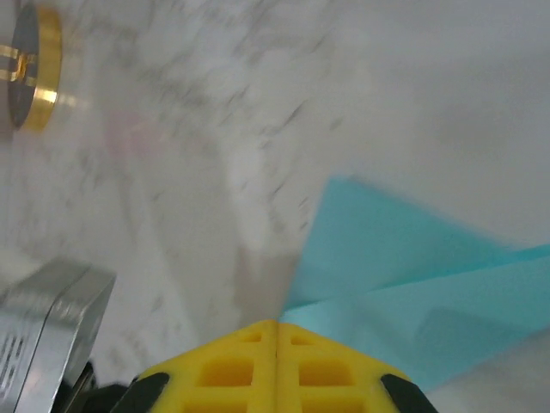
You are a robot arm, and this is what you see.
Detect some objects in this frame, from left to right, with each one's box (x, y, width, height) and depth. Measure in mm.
- gold round metal base: [8, 4, 54, 128], 367 mm
- light blue napkin: [281, 178, 269, 212], 120 mm

